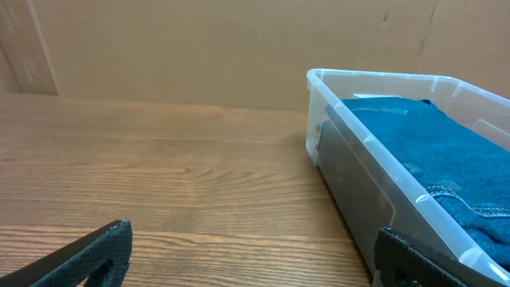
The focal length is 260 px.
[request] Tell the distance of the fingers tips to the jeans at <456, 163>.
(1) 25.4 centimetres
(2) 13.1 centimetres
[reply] 1
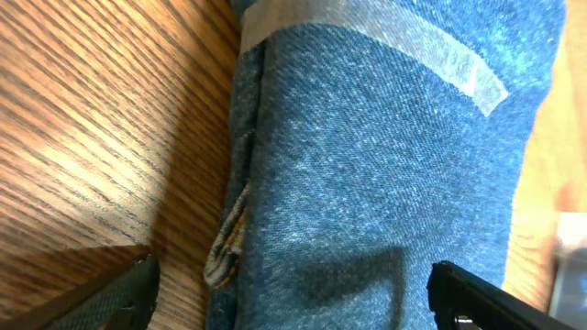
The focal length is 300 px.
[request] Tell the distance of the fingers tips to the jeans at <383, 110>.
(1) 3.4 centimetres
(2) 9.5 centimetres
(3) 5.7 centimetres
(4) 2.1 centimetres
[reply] 3
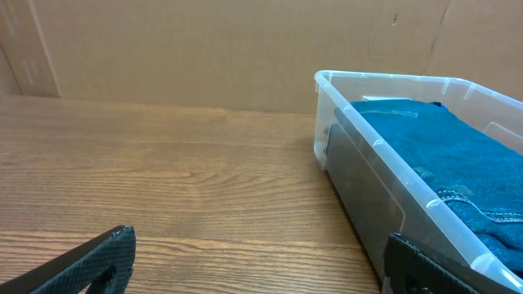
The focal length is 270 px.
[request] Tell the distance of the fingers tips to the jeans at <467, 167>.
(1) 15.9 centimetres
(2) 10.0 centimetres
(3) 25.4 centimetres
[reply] 3
